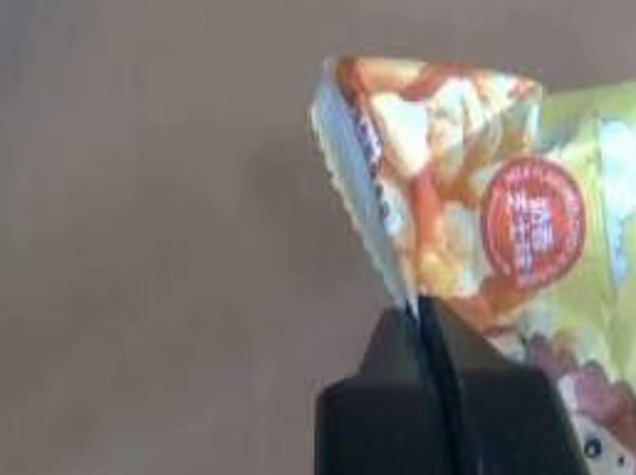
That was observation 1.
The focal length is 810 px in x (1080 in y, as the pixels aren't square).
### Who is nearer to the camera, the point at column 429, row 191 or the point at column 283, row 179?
the point at column 429, row 191

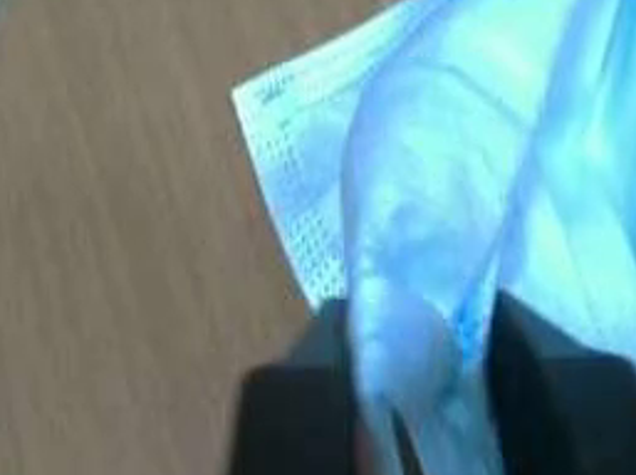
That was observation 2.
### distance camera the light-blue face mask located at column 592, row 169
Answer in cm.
14.1 centimetres

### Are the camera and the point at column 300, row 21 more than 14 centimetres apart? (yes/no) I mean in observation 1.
yes

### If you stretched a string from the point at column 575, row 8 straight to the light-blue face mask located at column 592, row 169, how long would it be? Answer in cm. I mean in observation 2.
2.1 centimetres

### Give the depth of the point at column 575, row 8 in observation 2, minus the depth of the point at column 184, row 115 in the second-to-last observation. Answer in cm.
-10.5 centimetres

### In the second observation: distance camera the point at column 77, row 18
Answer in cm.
21.4 centimetres

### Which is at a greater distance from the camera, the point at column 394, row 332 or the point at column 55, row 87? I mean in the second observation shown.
the point at column 55, row 87

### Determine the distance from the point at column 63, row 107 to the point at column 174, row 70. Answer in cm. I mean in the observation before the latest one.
3.7 centimetres

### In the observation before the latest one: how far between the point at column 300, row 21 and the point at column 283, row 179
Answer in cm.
4.3 centimetres

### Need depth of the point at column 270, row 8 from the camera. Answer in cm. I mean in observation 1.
25.4 centimetres

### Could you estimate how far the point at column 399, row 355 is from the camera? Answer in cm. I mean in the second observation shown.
11.9 centimetres

